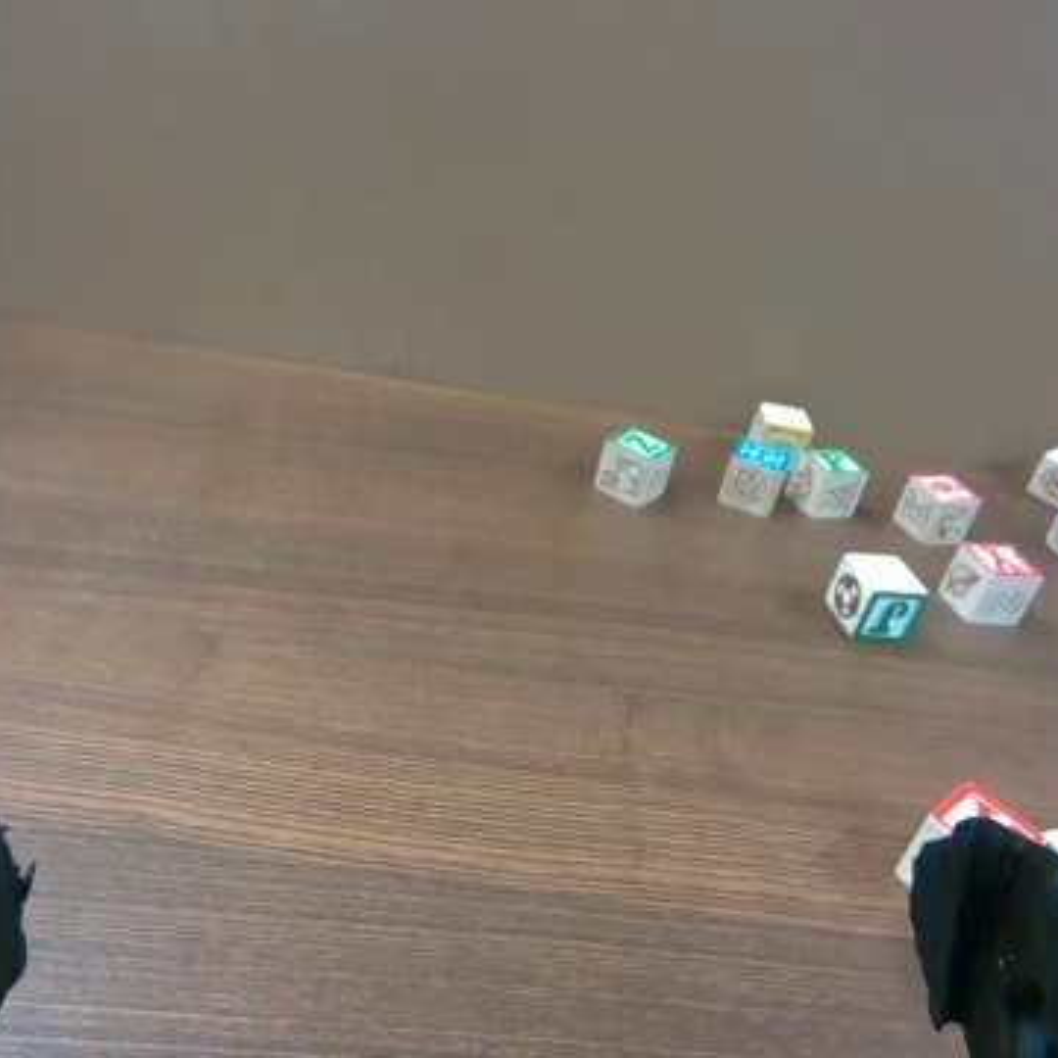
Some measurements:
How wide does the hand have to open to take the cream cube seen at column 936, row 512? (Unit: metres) The cream cube seen at column 936, row 512: about 0.039 metres.
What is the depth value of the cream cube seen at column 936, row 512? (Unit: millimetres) Depth: 534 millimetres.
